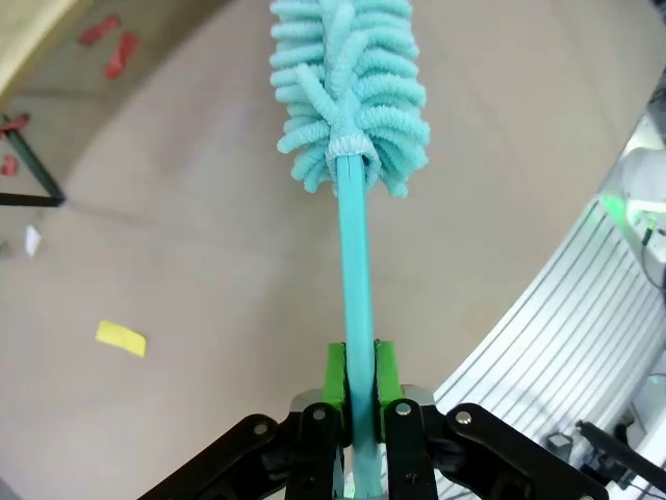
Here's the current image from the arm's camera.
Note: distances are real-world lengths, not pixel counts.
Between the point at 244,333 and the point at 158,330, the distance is 3.2 inches.
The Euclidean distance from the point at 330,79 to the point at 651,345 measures 32.7 inches.
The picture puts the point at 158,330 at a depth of 12.4 inches.
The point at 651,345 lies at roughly 22.5 inches from the camera.
